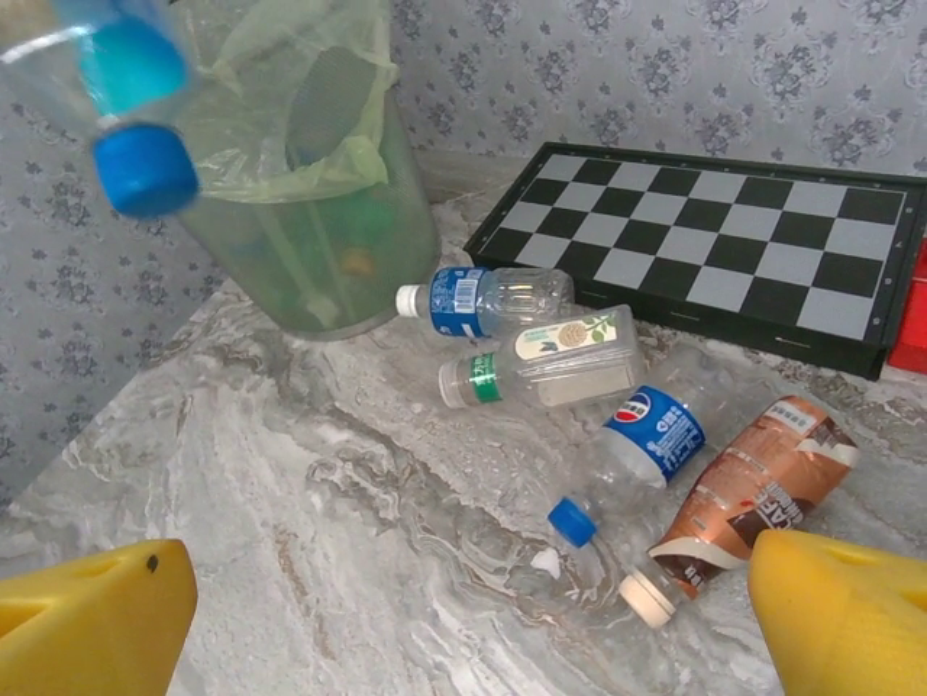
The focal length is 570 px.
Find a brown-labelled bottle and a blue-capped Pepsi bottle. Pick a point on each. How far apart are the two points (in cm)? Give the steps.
Brown-labelled bottle: at (753, 486), depth ≈ 33.0 cm
Blue-capped Pepsi bottle: at (646, 444), depth ≈ 36.4 cm
Difference in the image plane ≈ 5.6 cm
Depth difference = 36.4 - 33.0 = 3.4 cm
Straight-line distance = √(difference in the image plane² + depth difference²) = √(5.6² + 3.4²) = 6.6 cm
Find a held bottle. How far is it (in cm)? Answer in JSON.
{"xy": [123, 102], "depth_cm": 19.3}
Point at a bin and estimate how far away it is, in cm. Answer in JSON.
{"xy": [312, 218], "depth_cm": 46.1}
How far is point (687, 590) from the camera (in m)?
0.334
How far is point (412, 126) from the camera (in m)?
0.788
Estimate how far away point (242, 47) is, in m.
0.351
